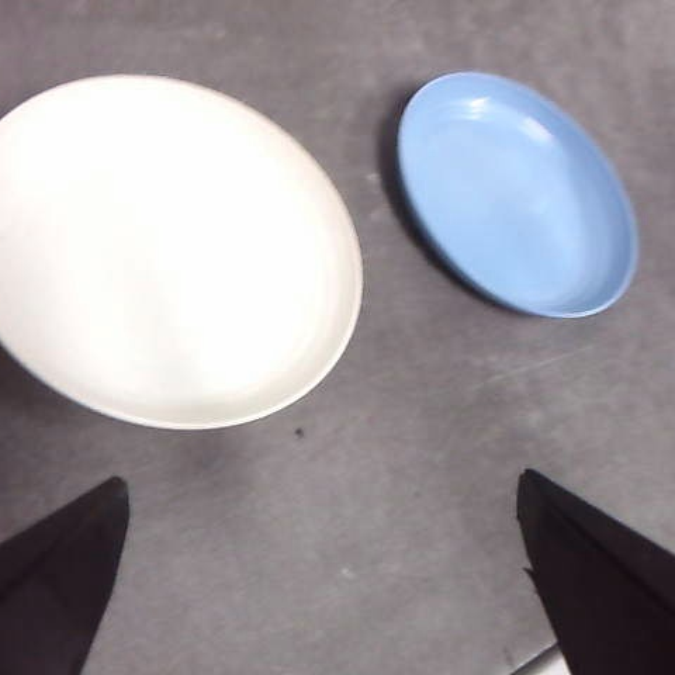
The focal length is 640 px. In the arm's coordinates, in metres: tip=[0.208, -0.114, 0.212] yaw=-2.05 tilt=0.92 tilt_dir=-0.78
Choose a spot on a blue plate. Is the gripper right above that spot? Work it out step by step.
Blue plate: at (518, 194)
Spot straight below the gripper: (170, 604)
Gap right in the image ≈ 0.221 m
Gap up in the image ≈ 0.291 m
Image right, in the arm's axes = (cos(yaw), sin(yaw)) = (cos(-2.05), sin(-2.05)) = (-0.461, -0.887)
Image up, in the arm's axes = (-sin(yaw), cos(yaw)) = (0.887, -0.461)
Move = gap right · image right + gap up · image up = 0.221 · (-0.461, -0.887) + 0.291 · (0.887, -0.461) = (0.156, -0.330) m
Target = tip + move = (0.208, -0.114) + (0.156, -0.330) = (0.364, -0.444) m
Length of the move = √(0.156² + (-0.330)²) = 0.365 m
Lined up (within 0.02 m)? 0.365 ≥ 0.02, so no
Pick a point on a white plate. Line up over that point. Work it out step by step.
White plate: at (158, 252)
Spot straight below the gripper: (170, 604)
Gap right in the image ≈ -0.030 m
Gap up in the image ≈ 0.172 m
Image right, in the arm's axes = (cos(yaw), sin(yaw)) = (cos(-2.05), sin(-2.05)) = (-0.461, -0.887)
Image up, in the arm's axes = (-sin(yaw), cos(yaw)) = (0.887, -0.461)
Move = gap right · image right + gap up · image up = -0.030 · (-0.461, -0.887) + 0.172 · (0.887, -0.461) = (0.166, -0.053) m
Target = tip + move = (0.208, -0.114) + (0.166, -0.053) = (0.374, -0.167) m
Length of the move = √(0.166² + (-0.053)²) = 0.174 m
Lined up to begin with (within 0.02 m)? 0.174 ≥ 0.02, so no
